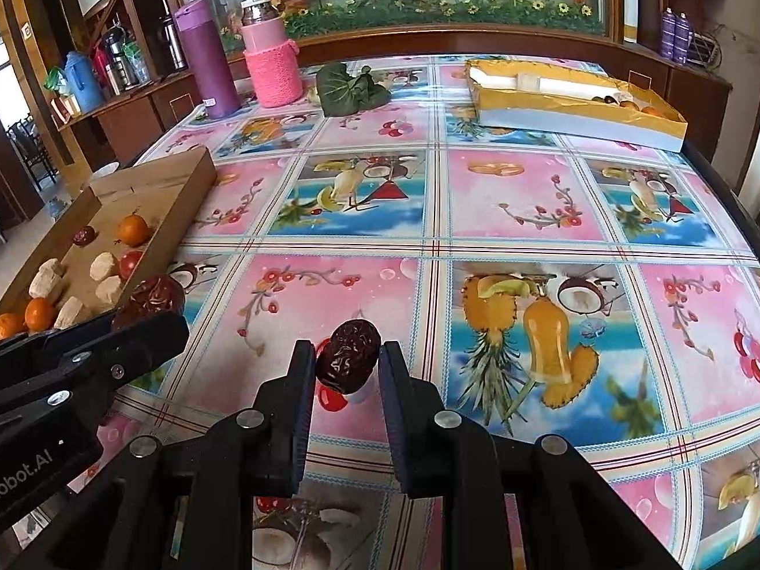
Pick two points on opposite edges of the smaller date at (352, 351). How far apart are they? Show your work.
Physical size ~ 2.8 cm
Opposite edges: (328, 388), (372, 323)
Size in pixels = sqrt((372 - 328)**2 + (388 - 323)**2) = 78 px
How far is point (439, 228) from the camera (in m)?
0.253
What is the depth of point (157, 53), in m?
1.321
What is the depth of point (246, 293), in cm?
23.7
